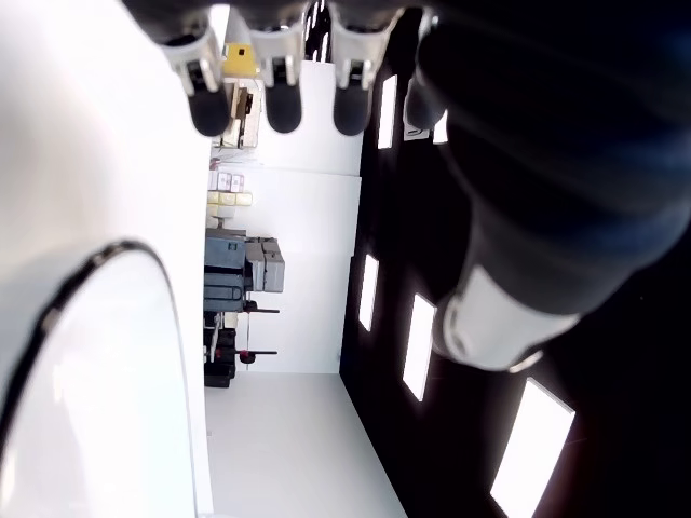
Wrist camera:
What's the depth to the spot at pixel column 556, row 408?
Approximately 199 cm
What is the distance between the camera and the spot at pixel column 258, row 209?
Approximately 412 cm
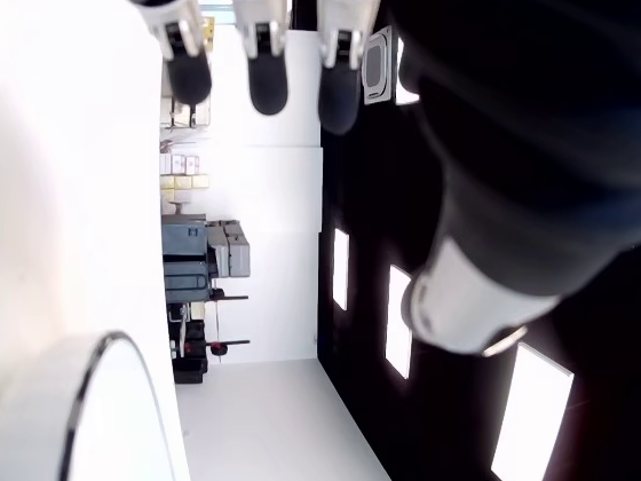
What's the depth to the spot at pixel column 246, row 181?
Approximately 414 cm
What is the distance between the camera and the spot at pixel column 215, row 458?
Approximately 300 cm
